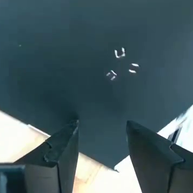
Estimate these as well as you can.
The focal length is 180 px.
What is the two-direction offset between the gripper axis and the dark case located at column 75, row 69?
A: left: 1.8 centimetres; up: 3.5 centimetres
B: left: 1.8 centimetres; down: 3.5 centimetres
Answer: A: left: 1.8 centimetres; up: 3.5 centimetres
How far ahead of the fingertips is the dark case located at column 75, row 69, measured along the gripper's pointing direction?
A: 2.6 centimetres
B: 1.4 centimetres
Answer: B: 1.4 centimetres
